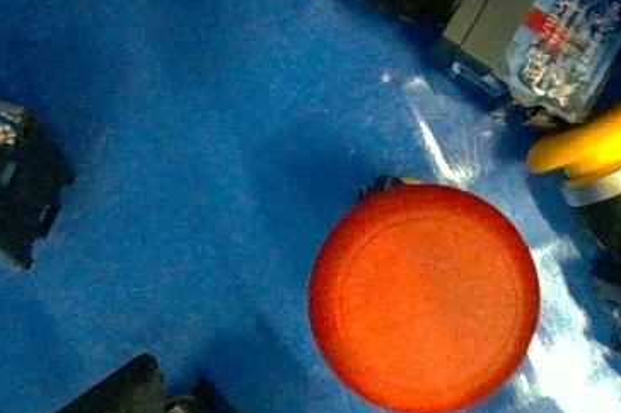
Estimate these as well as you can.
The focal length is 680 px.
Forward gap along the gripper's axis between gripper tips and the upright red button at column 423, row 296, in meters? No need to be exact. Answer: 0.01
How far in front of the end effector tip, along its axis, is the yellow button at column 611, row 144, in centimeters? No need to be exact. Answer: 6
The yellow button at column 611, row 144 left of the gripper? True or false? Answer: false
